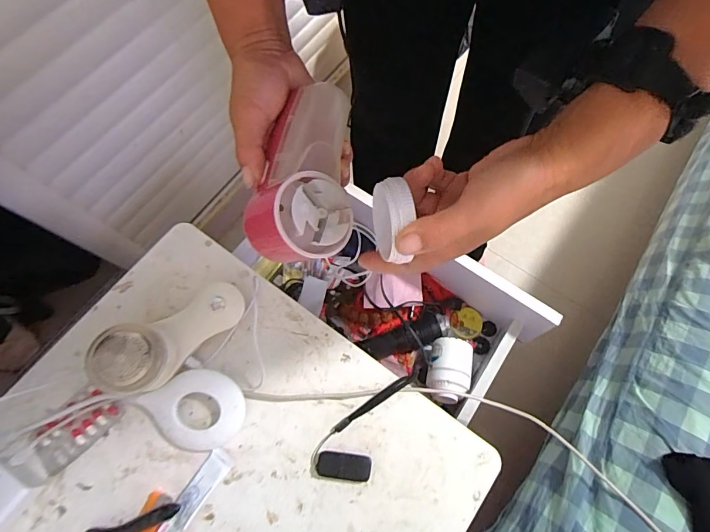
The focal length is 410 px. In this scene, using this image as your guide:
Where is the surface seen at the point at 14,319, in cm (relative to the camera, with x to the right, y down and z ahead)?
(-60.5, 9.6, 80.2)

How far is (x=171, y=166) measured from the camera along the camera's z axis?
0.789m

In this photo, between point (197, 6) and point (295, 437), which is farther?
point (197, 6)

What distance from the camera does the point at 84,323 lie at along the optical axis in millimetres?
492

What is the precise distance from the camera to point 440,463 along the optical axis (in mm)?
417

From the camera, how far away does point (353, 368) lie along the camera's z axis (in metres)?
0.455

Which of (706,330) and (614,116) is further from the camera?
(706,330)

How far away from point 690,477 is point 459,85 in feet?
1.835

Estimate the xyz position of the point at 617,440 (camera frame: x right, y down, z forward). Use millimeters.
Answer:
(297, 198, 428)

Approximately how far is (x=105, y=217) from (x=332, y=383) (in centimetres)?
53.9

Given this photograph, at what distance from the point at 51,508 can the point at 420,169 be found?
48.2 cm

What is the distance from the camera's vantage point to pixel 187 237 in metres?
0.521

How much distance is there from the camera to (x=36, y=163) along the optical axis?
1.956ft

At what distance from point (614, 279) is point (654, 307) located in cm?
45.4

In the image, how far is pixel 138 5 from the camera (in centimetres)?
58.1

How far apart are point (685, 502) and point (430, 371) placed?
0.986ft

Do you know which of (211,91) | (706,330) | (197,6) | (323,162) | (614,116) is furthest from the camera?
(211,91)

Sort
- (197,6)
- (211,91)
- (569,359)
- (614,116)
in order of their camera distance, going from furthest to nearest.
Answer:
(569,359) → (211,91) → (197,6) → (614,116)

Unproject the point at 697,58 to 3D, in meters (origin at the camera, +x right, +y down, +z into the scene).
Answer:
(0.186, -0.112, 0.200)

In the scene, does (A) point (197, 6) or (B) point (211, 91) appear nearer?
(A) point (197, 6)

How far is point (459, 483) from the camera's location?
1.344 feet

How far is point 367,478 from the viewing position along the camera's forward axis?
0.414 metres

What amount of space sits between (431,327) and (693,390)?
0.317 m
